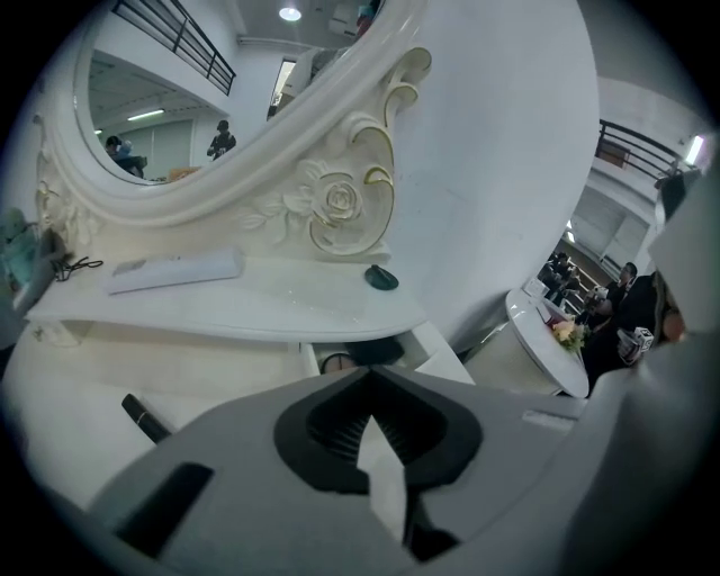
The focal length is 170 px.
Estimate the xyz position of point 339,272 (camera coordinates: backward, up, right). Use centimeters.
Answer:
(-24.7, 1.8, -3.9)

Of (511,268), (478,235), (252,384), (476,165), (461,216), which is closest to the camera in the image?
(252,384)

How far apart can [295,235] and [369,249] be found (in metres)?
0.112

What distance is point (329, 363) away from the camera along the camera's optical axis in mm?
196

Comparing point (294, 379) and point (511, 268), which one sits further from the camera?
point (511, 268)

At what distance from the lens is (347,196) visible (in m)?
0.190

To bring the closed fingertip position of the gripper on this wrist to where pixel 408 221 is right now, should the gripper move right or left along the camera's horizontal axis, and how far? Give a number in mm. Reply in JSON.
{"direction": "right", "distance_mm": 73}

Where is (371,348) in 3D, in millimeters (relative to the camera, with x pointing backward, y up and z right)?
(-219, -85, 8)

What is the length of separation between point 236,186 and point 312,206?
0.090 m

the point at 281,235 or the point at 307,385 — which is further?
the point at 281,235

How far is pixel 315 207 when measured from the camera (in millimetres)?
190

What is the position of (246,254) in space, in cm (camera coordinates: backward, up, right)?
(-20.3, 4.1, -16.3)

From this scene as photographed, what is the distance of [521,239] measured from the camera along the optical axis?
509 mm

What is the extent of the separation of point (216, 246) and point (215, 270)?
0.157 ft

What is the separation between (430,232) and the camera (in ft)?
1.116

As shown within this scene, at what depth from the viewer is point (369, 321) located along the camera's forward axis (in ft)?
0.628

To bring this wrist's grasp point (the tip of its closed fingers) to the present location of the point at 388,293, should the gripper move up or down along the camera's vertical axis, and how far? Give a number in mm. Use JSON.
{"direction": "up", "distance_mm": 42}

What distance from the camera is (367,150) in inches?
6.88

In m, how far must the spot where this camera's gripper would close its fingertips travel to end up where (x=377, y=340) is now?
0.118

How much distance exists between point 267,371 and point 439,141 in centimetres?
43.2

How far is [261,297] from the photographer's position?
16.7 centimetres

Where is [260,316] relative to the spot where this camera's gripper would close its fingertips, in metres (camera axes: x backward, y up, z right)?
(-0.039, 0.022, -0.110)

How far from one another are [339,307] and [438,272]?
1.083 ft

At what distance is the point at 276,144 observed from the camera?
13.5 cm

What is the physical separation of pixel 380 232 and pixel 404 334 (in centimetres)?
15.4

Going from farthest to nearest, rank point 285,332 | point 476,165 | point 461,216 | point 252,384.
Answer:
point 461,216 → point 476,165 → point 252,384 → point 285,332
